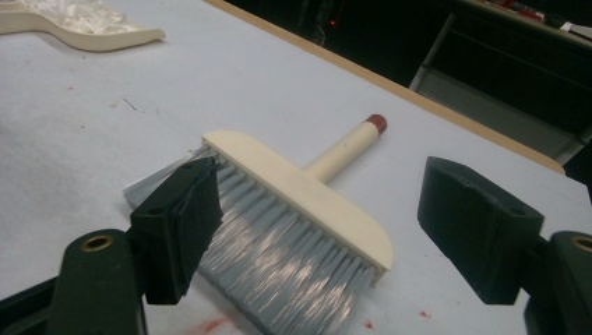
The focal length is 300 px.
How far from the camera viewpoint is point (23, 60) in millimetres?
280

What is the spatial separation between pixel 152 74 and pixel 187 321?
10.16 inches

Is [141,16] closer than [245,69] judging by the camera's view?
No

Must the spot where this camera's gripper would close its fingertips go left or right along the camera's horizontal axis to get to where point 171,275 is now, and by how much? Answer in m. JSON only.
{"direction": "left", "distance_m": 0.036}

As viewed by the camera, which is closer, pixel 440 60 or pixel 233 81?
pixel 233 81

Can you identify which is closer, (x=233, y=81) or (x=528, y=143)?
(x=233, y=81)

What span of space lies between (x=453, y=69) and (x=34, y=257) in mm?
1696

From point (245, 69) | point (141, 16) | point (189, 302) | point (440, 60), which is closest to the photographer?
point (189, 302)

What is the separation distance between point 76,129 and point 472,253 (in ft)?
0.88

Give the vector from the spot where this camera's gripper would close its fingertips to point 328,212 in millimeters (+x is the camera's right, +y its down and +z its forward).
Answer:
(13, 23, 88)

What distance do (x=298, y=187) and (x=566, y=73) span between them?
1589 millimetres

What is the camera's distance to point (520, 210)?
6.7 centimetres

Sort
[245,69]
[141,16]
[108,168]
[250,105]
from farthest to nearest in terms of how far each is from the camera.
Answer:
1. [141,16]
2. [245,69]
3. [250,105]
4. [108,168]

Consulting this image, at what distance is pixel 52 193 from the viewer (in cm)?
18.7

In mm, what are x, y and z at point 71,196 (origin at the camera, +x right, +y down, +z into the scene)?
(-140, 18, 188)

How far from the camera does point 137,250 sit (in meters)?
0.07

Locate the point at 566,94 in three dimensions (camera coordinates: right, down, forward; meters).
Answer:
(1.157, -0.312, 1.289)

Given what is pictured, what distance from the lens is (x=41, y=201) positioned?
181 mm

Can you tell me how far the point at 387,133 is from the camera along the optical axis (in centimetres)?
34.3

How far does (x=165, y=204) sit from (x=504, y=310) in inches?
9.28

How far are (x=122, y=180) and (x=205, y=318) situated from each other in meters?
0.11

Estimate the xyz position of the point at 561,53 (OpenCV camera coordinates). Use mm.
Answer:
(773, -330, 875)

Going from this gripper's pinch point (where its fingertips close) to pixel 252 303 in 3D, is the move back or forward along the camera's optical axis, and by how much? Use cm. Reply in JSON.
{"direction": "forward", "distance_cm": 4.5}

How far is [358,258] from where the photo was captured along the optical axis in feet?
0.61

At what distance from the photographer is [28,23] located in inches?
12.44

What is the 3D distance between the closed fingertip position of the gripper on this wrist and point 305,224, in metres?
0.09

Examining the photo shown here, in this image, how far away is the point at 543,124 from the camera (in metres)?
1.39
